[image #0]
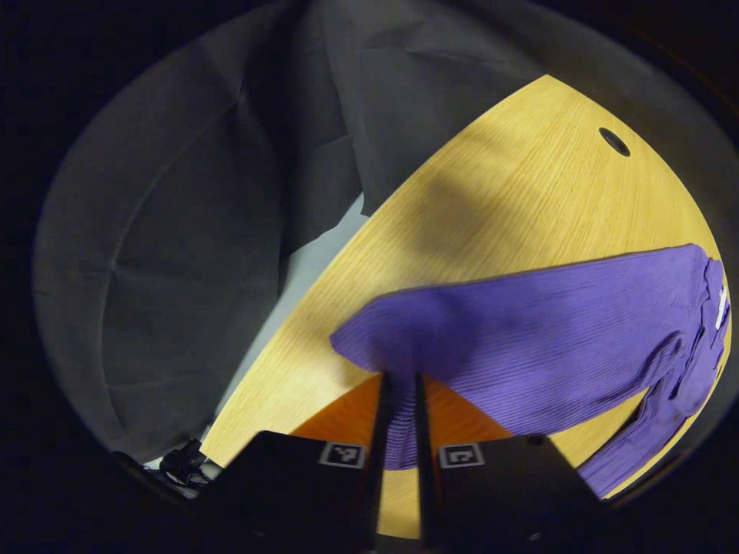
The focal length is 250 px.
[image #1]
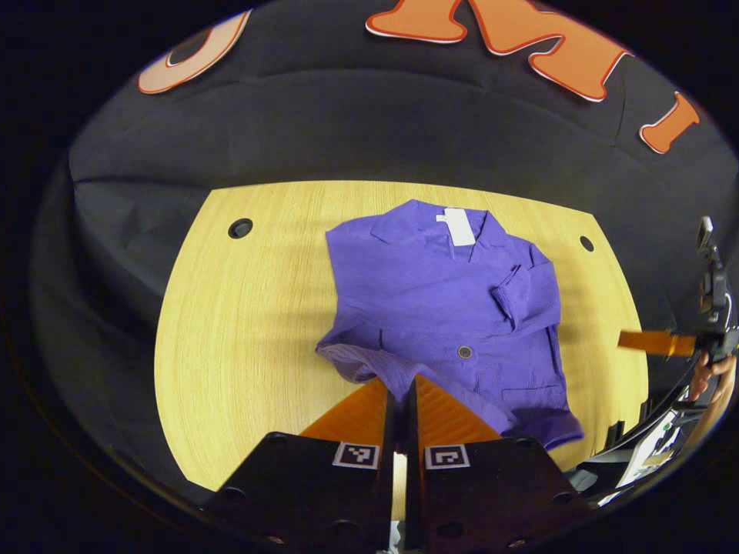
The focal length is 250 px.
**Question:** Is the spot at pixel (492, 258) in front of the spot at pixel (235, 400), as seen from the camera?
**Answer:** No

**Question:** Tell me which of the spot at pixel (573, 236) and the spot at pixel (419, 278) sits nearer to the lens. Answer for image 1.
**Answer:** The spot at pixel (419, 278) is closer.

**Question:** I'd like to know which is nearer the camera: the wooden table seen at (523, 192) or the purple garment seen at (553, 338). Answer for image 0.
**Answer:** Closer: the purple garment

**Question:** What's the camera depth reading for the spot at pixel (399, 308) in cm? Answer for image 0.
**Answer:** That's 12.2 cm.

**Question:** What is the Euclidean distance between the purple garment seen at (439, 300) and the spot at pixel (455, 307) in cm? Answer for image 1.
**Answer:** About 3.2 cm apart.

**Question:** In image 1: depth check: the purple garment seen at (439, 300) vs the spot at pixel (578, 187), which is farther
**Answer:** I'd go with the spot at pixel (578, 187).

